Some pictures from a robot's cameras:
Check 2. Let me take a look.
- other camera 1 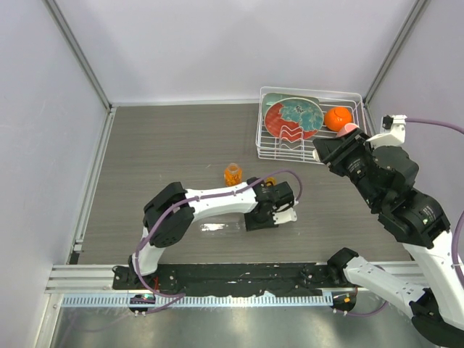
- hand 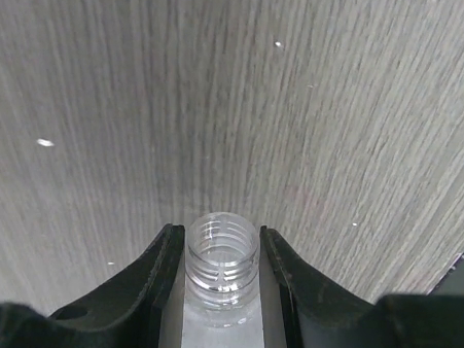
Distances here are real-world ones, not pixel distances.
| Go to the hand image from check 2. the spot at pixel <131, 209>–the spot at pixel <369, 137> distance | 10.5 cm |
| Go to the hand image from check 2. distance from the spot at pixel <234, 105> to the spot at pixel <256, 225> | 6.5 cm |
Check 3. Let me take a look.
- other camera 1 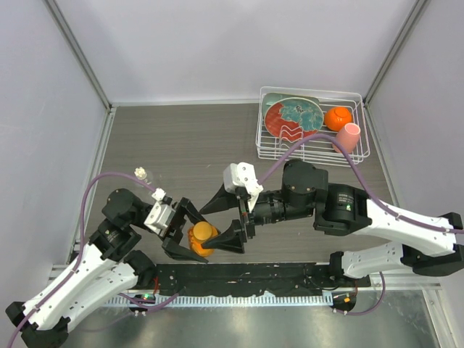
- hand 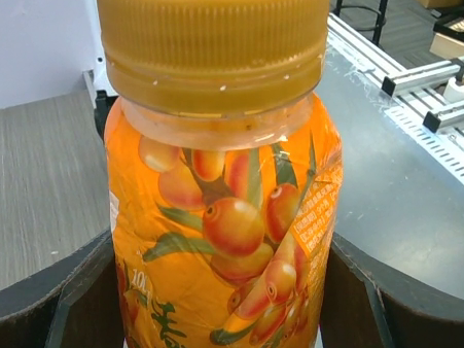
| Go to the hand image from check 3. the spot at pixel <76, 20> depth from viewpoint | 70.4 cm |
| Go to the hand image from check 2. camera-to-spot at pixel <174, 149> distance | 15.6 cm |
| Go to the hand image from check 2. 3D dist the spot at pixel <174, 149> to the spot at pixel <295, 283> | 8.3 cm |
